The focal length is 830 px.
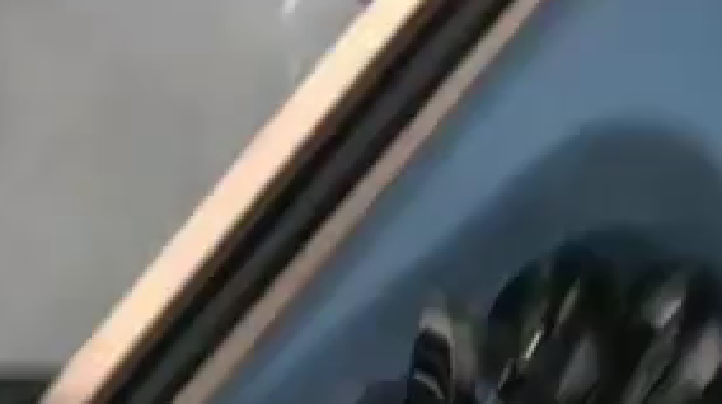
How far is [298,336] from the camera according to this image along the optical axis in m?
0.290

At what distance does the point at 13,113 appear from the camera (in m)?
1.347

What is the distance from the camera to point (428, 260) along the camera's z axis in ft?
0.942

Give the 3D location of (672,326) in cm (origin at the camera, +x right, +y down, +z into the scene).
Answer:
(9.4, 3.8, 24.8)

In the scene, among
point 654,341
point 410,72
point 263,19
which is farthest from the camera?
point 263,19

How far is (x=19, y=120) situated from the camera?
1.341m

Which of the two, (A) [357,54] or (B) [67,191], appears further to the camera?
(B) [67,191]

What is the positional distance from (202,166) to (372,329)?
0.987 m

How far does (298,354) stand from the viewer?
11.33 inches

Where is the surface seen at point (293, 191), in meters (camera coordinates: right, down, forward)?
(-0.024, -0.003, 0.294)

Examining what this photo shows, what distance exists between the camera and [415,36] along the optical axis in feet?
0.957

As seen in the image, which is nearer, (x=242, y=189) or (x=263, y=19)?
(x=242, y=189)

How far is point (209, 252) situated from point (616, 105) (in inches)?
5.85

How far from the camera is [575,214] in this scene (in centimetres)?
27.7

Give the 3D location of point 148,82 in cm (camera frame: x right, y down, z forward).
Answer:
(-32.9, -18.3, 128.9)

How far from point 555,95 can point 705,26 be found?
0.052m

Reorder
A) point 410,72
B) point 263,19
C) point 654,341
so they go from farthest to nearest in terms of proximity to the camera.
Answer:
1. point 263,19
2. point 410,72
3. point 654,341

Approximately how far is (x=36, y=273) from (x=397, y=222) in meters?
1.126

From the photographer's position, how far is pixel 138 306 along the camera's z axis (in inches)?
12.01

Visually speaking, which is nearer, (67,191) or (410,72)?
(410,72)

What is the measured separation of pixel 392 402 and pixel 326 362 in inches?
7.54

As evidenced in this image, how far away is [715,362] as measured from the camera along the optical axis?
0.249 meters

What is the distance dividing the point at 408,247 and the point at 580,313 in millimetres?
67
